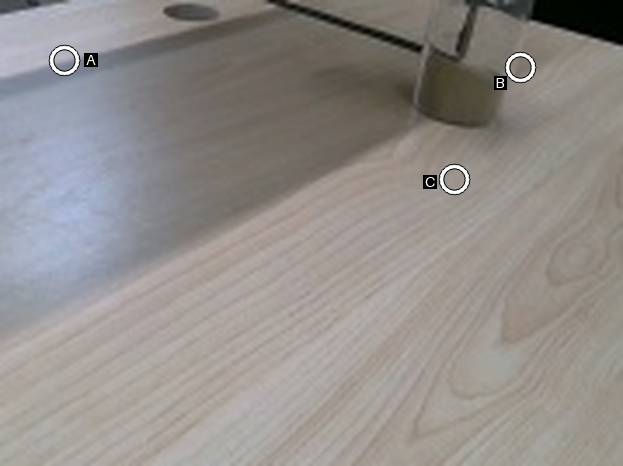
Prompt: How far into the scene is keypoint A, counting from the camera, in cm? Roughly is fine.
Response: 55 centimeters

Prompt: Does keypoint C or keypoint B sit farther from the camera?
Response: Keypoint B

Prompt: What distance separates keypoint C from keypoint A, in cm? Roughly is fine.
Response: 30 centimeters

